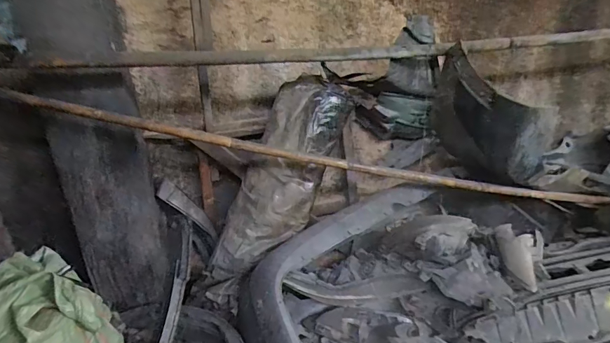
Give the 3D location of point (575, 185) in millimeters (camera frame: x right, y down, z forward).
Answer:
(1354, 69, 1998)

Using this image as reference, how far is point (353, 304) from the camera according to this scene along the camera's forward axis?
73.50 inches

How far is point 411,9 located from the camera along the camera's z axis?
204.8 cm

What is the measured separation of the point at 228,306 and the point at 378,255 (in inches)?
29.22

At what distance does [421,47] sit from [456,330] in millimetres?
1259

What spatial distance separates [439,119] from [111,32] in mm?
1511

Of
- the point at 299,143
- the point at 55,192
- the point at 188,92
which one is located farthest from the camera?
the point at 55,192

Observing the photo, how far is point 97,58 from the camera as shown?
1428mm

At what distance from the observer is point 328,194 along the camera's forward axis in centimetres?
233.1

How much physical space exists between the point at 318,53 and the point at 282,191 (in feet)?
2.005

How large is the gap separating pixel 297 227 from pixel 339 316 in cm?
45.6

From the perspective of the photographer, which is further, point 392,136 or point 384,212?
point 392,136

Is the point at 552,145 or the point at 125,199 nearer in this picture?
the point at 125,199

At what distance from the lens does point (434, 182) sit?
1.825 metres

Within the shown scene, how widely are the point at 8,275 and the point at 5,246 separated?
0.733 metres

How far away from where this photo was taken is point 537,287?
1.557 metres

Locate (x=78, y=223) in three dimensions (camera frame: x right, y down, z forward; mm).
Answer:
(-971, 224, 1707)

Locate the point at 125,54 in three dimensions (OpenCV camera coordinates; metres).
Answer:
(-0.667, -0.436, 1.481)

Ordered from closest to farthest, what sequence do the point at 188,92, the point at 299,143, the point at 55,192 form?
the point at 299,143 < the point at 188,92 < the point at 55,192

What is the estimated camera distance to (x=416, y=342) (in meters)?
1.475

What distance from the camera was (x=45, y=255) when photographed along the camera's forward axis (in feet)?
4.460

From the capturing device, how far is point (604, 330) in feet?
4.957

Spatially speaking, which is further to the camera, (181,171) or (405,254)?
(181,171)
